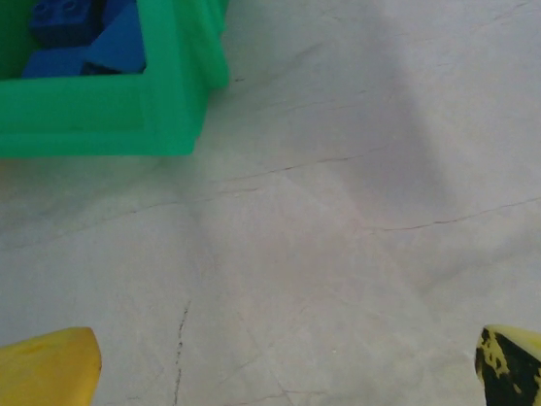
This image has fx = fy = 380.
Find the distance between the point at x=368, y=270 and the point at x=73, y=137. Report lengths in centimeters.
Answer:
11.8
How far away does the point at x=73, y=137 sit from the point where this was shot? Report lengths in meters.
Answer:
0.143
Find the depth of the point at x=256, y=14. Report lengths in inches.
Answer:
8.2
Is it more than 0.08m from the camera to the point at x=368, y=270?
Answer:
yes
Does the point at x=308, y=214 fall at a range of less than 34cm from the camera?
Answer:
yes
